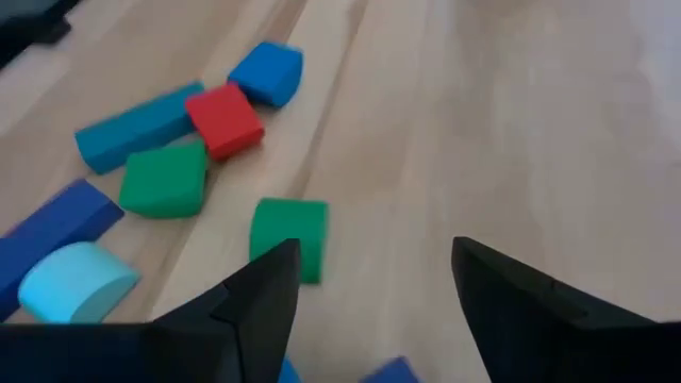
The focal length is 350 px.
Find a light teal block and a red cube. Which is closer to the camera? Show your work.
Light teal block: at (75, 286), depth ~ 13.5 cm
Red cube: at (220, 111), depth ~ 18.2 cm
Depths: 13.5 < 18.2
Answer: light teal block
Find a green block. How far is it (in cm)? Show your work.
Position in the image: (162, 189)
Endpoints: (123, 179), (204, 179)
Apparent size = 204 - 123 = 81 px
Physical size ~ 3.8 cm
Distance from the camera = focal length * physical size / apparent size = 350 * 3.8 / 81 = 16.4 cm
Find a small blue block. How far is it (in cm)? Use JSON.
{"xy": [138, 131], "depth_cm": 18.3}
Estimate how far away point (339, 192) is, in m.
0.177
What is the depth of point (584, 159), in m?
0.186
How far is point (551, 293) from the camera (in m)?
0.069
